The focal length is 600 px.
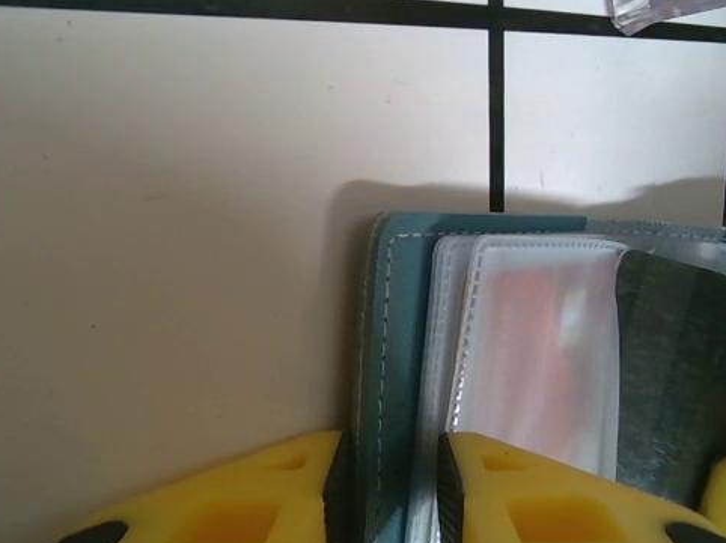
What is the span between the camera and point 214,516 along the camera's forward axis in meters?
0.073

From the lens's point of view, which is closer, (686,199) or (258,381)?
(258,381)

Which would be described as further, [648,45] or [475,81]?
[648,45]

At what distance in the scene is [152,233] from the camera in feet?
0.236

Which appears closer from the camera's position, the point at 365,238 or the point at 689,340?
the point at 365,238

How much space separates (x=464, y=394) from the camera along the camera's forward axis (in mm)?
97

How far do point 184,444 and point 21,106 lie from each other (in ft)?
0.149

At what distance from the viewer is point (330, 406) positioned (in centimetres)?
9.4

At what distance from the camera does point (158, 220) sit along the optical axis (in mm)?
72

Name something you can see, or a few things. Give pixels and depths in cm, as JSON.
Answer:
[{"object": "card", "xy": [714, 358], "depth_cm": 12.3}]

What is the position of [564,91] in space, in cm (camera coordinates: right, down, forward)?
(3.9, -3.5, 11.3)

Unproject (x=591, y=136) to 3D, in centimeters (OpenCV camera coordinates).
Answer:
(4.8, -2.8, 12.1)

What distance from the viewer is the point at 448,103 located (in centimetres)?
9.6

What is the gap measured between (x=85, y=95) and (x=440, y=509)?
7.6 cm

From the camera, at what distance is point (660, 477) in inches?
5.08

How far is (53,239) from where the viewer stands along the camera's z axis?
0.066 metres

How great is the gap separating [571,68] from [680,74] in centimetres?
4.5

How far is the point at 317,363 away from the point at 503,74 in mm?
59
